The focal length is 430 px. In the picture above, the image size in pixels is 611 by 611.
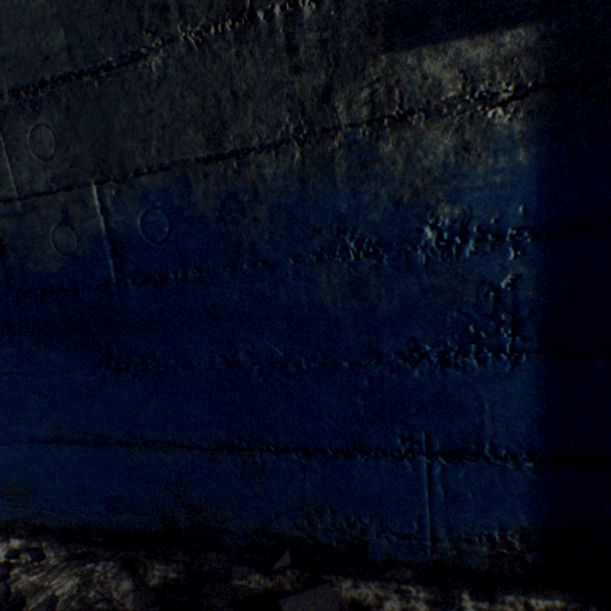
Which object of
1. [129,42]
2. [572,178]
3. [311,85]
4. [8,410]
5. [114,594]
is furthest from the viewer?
[8,410]

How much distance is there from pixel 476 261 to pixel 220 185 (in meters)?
0.77

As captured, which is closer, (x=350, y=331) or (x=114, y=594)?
(x=350, y=331)

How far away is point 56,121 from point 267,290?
2.95 ft

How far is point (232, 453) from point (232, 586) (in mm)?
521

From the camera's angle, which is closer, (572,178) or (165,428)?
(572,178)

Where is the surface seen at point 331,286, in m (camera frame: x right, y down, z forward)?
(0.07, -0.06, 1.31)

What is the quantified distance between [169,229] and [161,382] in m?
0.55

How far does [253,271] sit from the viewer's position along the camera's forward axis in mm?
1354

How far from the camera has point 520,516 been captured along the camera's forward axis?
1.33m

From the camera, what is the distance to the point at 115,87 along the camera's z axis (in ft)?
4.37

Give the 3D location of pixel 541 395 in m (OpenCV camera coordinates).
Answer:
(0.66, 0.26, 1.24)

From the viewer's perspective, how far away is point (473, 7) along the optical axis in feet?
3.61

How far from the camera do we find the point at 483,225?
3.90 feet

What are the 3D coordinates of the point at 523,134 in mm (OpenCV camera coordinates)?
(533, -418, 1131)

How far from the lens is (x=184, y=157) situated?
1329 mm

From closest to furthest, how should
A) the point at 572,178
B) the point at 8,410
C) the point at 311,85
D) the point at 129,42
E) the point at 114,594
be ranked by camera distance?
the point at 572,178
the point at 311,85
the point at 129,42
the point at 114,594
the point at 8,410

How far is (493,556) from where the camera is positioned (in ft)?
4.50

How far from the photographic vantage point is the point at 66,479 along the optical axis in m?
1.72

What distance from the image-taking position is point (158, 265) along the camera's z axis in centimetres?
142

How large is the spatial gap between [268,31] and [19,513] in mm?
2191

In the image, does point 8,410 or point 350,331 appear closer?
point 350,331

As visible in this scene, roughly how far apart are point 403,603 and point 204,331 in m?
1.14
